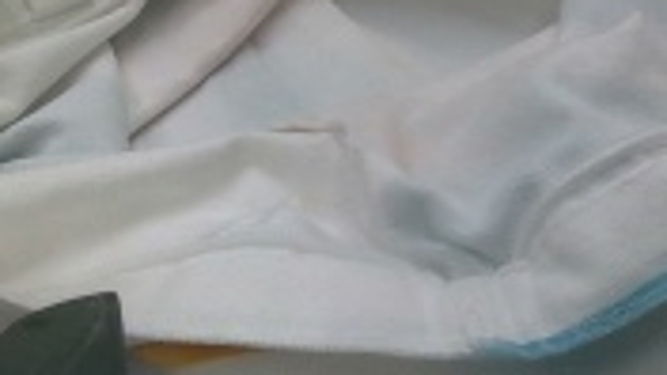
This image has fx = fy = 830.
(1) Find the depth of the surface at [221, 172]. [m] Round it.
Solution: 0.20 meters
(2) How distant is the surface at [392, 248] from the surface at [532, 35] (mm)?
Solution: 150 millimeters
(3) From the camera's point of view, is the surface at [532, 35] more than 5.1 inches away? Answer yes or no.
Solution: Yes
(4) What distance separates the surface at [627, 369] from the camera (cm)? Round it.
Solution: 17 centimeters
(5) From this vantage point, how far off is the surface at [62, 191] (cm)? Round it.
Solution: 19 centimeters
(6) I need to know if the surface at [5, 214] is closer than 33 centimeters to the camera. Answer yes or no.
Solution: Yes
